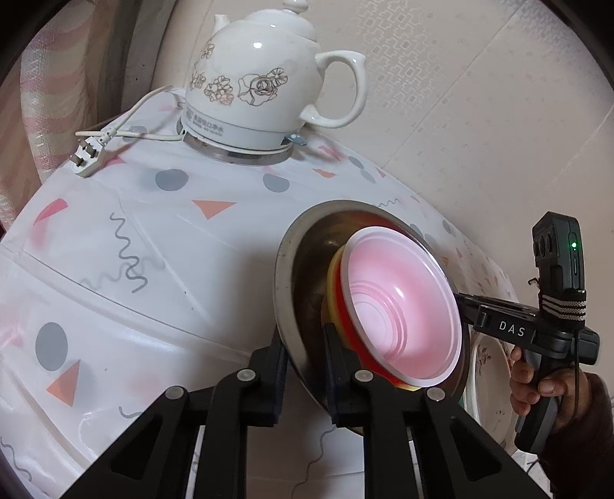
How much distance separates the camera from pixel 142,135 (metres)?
0.180 m

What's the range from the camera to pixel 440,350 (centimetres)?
15.0 cm

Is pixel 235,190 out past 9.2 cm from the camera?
yes

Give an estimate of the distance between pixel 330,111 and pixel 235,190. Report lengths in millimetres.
238 mm

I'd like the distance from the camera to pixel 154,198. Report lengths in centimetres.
15.5 cm

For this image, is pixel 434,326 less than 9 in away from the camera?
yes

